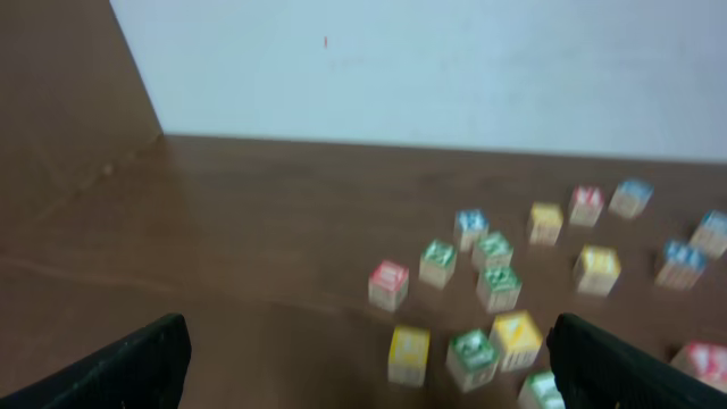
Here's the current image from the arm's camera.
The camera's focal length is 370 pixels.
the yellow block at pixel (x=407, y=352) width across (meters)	0.03
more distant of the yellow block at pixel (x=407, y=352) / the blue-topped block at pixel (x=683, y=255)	blue-topped block
